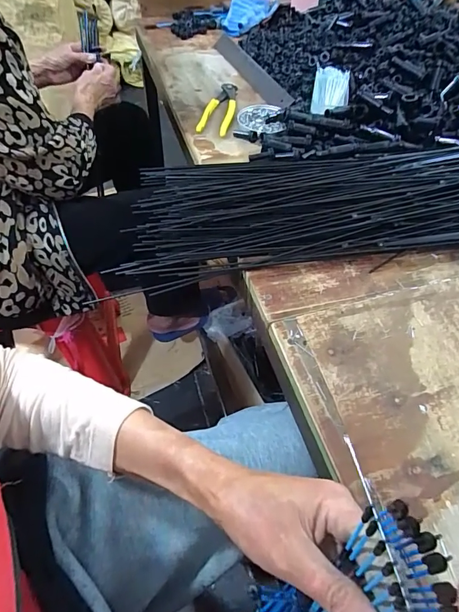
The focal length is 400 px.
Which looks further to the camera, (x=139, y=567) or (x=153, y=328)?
(x=153, y=328)

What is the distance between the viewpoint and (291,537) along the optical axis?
9.76 inches

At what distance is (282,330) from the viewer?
0.421 m

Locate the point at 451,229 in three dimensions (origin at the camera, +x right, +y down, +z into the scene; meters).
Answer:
(0.264, -0.092, 0.467)

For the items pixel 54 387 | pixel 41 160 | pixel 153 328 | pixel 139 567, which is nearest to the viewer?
pixel 54 387

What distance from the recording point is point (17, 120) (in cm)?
52.8

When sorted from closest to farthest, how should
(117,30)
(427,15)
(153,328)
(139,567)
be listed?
(139,567), (427,15), (153,328), (117,30)

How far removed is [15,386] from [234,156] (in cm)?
43.1

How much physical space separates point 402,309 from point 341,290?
68 mm

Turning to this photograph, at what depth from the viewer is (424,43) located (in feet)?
2.217

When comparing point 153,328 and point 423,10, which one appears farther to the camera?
point 153,328

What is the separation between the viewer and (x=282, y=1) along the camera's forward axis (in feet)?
2.912

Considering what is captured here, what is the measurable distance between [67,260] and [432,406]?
578mm

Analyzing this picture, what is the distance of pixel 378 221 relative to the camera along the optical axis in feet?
1.551

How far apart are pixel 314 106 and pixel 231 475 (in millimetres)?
600

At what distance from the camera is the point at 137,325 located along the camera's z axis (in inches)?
52.05

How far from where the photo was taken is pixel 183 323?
103.6 cm

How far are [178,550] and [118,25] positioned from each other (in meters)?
2.186

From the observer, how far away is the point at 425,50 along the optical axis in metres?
0.662

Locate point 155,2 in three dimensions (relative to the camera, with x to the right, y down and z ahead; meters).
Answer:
(-0.174, -0.713, 0.885)

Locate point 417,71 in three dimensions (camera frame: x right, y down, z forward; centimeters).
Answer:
(31.4, -39.3, 63.6)

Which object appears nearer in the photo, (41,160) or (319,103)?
(41,160)

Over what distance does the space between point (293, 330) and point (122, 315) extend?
959 millimetres
